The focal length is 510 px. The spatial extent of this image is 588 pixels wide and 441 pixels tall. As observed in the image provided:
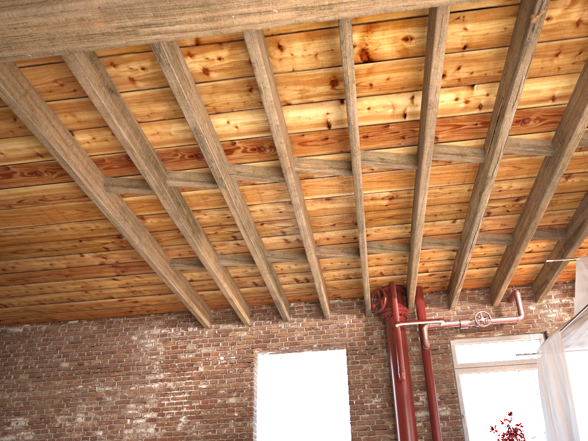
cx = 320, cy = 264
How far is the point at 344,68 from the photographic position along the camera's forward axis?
3.35m

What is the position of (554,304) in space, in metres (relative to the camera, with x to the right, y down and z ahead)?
(3.22, 0.55, 6.94)

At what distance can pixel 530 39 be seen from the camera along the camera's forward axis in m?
3.20

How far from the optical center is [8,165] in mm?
4483

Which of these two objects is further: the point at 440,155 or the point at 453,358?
the point at 453,358

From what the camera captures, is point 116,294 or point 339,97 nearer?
point 339,97

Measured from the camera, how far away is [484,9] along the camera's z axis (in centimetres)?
329

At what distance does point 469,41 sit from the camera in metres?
3.50

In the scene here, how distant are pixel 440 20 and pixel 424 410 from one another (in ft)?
16.1

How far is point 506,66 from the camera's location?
3.64 metres

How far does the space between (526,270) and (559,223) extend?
1.18 m

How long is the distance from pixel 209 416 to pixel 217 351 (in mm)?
904

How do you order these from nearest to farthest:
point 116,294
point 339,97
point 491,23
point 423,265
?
1. point 491,23
2. point 339,97
3. point 423,265
4. point 116,294

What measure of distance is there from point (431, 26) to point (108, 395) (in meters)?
6.34

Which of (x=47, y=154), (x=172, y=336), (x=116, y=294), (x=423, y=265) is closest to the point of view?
(x=47, y=154)

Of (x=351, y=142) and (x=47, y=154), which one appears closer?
(x=351, y=142)

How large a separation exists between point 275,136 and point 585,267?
9.48 feet

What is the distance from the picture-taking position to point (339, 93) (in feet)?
12.7

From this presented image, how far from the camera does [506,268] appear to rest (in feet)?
20.3

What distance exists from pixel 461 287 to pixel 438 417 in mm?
1644

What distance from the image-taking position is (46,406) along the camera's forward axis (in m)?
7.18

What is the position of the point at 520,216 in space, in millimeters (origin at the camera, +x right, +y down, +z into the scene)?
(2176, -514, 5480)

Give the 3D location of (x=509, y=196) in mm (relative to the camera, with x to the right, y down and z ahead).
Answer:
(1937, -691, 5176)
